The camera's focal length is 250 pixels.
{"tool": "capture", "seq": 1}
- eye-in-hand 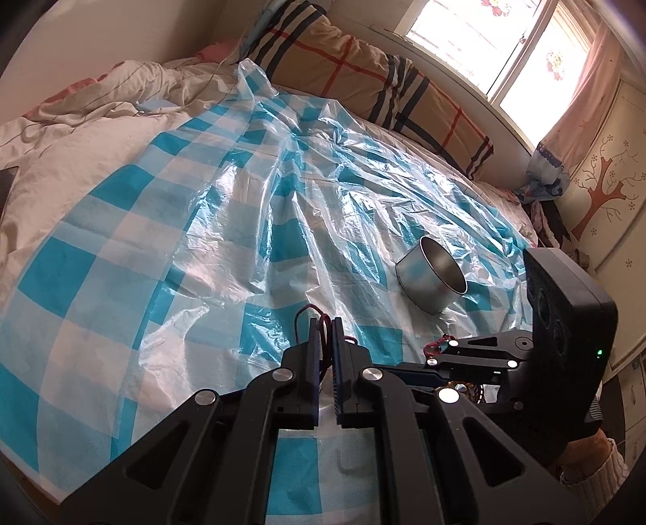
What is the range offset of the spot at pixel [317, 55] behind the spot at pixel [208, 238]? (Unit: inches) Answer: 17.8 in
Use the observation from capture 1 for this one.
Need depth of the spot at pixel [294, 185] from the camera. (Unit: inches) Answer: 13.0 in
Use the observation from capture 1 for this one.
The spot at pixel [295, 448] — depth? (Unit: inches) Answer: 4.8 in
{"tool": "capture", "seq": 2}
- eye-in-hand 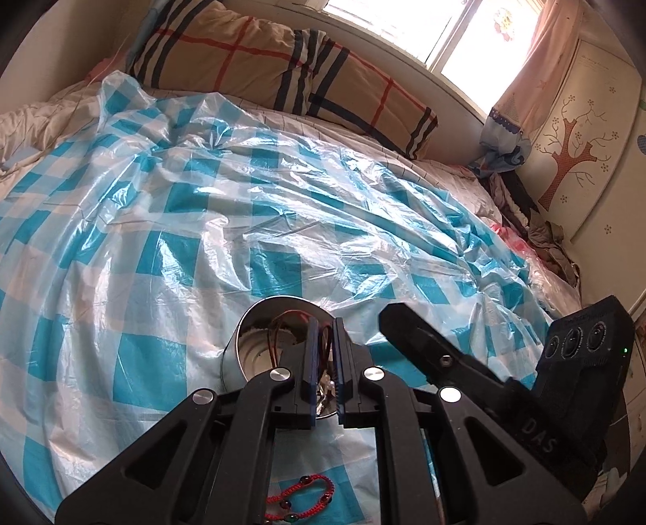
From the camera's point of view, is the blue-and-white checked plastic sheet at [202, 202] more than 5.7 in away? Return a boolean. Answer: true
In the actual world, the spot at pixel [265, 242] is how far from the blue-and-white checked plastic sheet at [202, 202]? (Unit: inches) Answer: 4.0 in
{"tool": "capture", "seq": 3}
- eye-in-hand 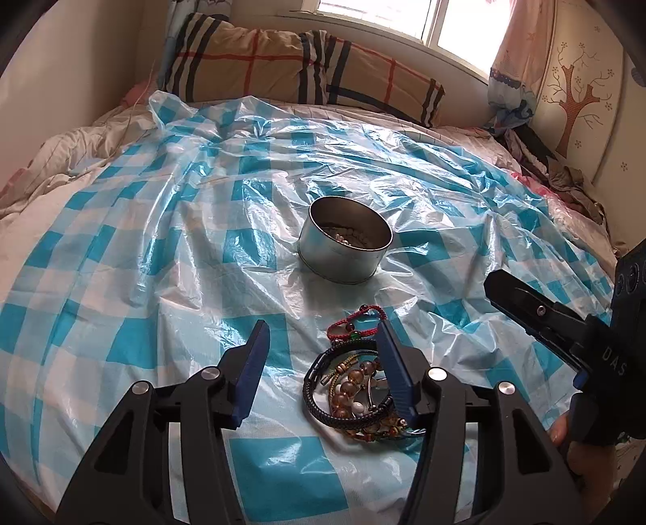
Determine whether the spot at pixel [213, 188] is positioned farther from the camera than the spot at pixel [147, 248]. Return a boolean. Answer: true
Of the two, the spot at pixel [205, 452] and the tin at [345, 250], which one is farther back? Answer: the tin at [345, 250]
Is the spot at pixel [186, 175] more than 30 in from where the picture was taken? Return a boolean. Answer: false
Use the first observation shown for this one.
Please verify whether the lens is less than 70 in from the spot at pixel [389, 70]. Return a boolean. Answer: true
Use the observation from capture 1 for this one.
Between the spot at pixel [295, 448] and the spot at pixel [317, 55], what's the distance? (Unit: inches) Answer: 39.9 in
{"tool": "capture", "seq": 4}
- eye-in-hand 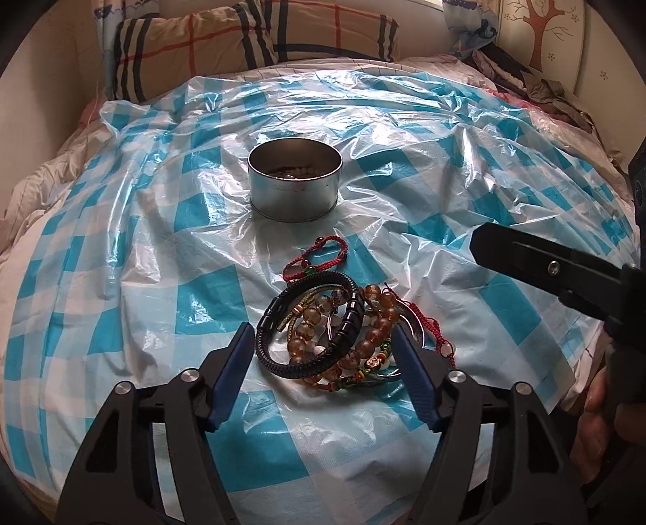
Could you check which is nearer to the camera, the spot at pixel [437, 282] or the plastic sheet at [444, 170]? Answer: the spot at pixel [437, 282]
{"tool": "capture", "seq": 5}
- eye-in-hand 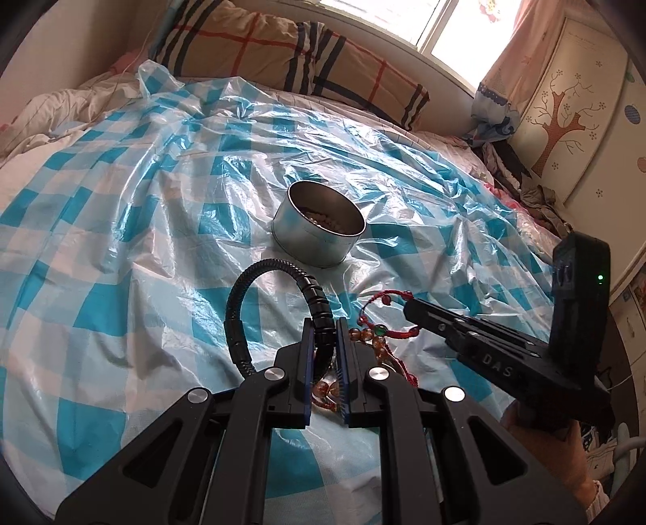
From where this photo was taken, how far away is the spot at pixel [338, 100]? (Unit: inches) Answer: 33.6 in
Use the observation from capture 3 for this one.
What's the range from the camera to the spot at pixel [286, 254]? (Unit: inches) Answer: 10.7 in
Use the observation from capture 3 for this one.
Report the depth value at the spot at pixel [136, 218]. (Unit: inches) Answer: 9.7 in
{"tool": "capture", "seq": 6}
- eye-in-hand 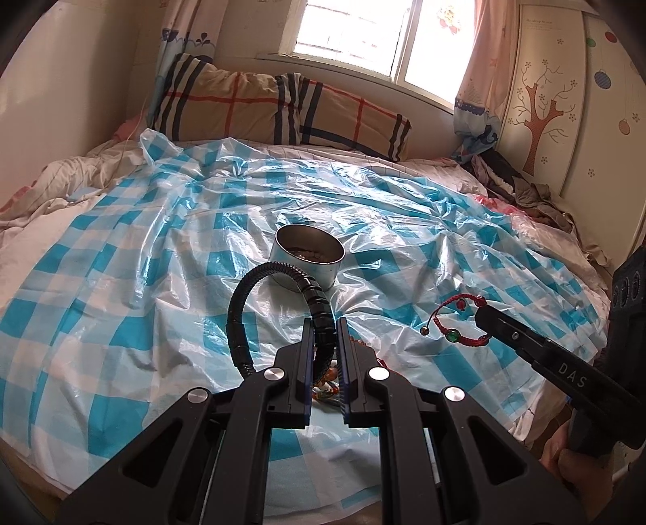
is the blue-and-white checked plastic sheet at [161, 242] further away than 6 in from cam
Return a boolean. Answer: true
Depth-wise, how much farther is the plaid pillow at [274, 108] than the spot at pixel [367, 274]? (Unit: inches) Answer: 19.4 in
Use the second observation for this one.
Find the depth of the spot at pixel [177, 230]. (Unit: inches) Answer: 8.9 in
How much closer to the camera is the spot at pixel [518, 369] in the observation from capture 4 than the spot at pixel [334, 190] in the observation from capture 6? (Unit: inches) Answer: 20.6 in
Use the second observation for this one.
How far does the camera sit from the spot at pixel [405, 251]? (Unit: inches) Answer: 15.0 in
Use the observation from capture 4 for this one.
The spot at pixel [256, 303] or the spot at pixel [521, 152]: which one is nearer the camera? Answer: the spot at pixel [256, 303]
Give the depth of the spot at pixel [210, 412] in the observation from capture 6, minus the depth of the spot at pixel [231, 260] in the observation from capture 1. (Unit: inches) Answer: -6.2 in
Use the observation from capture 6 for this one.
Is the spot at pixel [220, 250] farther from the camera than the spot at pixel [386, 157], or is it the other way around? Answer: the spot at pixel [386, 157]
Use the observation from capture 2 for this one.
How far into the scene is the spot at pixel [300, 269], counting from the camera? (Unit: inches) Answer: 10.6 in
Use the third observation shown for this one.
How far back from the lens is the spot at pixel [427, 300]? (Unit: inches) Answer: 10.3 in
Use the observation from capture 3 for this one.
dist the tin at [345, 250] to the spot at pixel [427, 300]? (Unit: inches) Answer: 4.5 in
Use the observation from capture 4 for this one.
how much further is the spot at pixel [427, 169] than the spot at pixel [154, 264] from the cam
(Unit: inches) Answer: 2.6 in
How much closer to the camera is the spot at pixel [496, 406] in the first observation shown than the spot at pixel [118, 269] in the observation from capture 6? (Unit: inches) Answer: 5.9 in
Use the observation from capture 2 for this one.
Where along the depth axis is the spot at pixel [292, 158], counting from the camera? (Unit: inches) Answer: 19.8 in
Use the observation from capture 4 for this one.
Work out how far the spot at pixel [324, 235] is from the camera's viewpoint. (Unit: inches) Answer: 9.0 in
